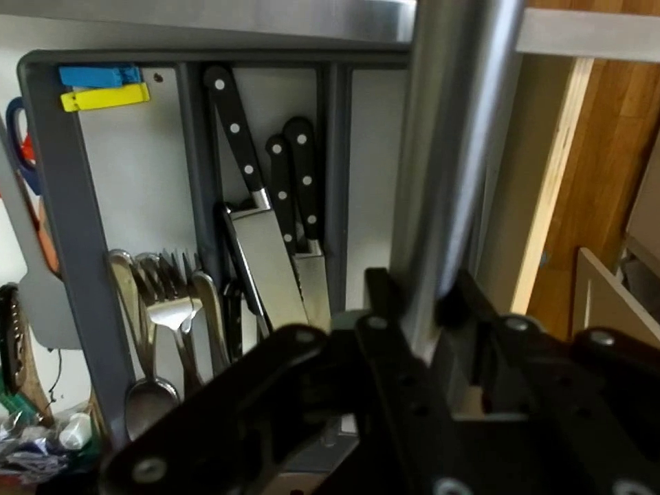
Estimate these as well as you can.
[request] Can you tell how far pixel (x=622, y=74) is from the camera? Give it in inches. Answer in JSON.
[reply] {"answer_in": 40.8}
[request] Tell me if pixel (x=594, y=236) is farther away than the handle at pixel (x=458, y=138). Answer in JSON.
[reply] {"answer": true}
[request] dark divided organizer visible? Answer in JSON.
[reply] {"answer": true}
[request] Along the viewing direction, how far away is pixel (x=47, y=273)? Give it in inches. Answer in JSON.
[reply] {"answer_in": 18.4}
